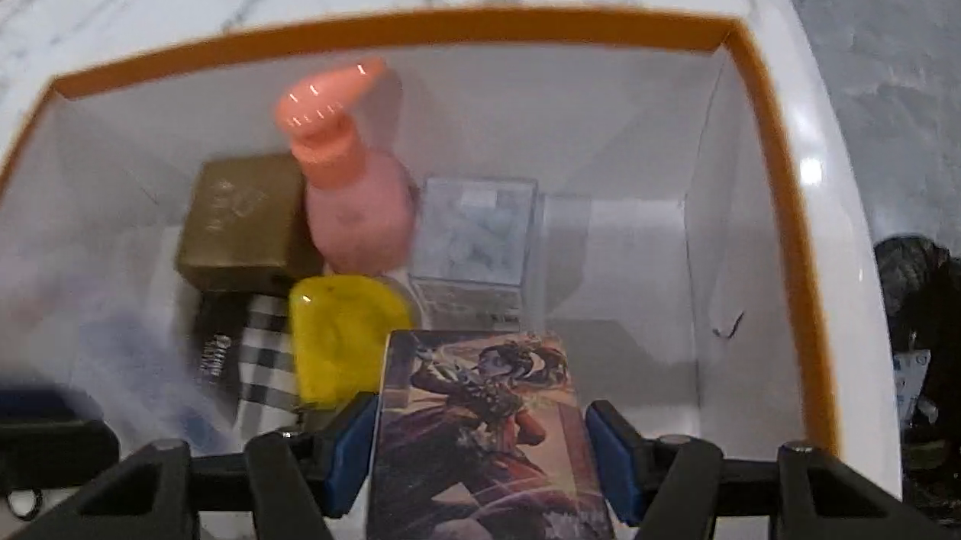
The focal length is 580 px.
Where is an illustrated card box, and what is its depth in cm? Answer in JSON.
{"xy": [484, 432], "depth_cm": 13.1}
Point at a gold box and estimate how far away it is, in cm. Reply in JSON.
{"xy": [240, 226], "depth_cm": 23.2}
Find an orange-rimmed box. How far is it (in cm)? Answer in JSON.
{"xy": [419, 28], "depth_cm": 18.4}
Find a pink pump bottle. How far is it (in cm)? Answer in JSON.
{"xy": [354, 196], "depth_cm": 21.8}
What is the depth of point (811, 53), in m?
0.32
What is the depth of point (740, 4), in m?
0.34
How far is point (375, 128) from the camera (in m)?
0.22
